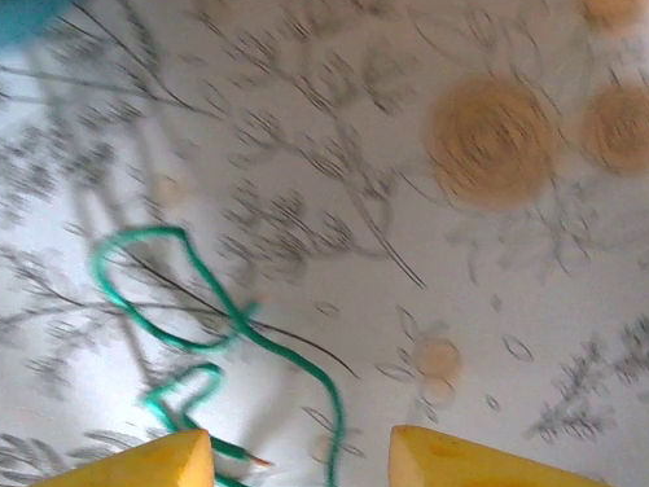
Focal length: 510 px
What's the camera depth reading for the surface at <631, 236>? Answer in a sentence.
The surface at <631, 236> has a depth from the camera of 6 inches.
Give a pixel on the tablecloth, and its distance along the optical axis in inches.
<525, 339>, 6 inches
Between the surface at <338, 338> and the surface at <187, 305>, how far is it? Answer in a sentence.
The vector from the surface at <187, 305> to the surface at <338, 338> has a length of 2 inches.
